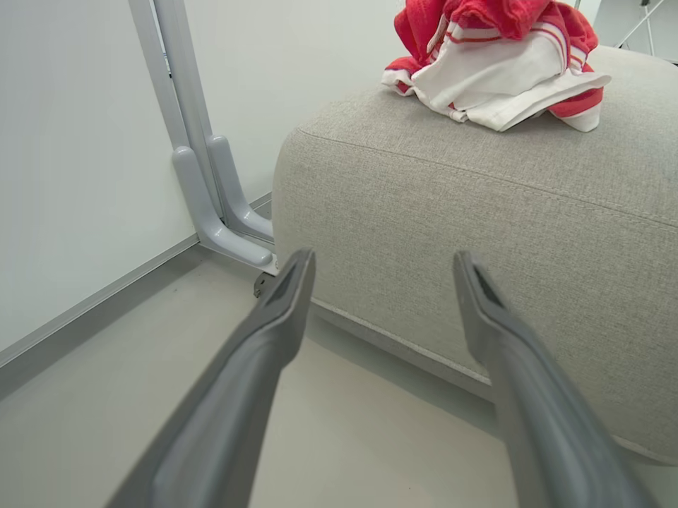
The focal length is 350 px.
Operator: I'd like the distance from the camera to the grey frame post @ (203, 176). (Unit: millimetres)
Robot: roughly 605 mm
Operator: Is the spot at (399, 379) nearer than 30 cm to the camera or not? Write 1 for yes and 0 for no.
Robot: 0
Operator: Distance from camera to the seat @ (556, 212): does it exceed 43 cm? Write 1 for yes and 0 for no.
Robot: 0
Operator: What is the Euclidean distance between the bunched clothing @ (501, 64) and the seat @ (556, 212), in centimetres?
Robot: roughly 13.2 cm
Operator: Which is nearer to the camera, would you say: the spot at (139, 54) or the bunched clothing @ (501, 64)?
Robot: the bunched clothing @ (501, 64)
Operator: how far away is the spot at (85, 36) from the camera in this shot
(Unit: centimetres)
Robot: roughly 41.0 cm
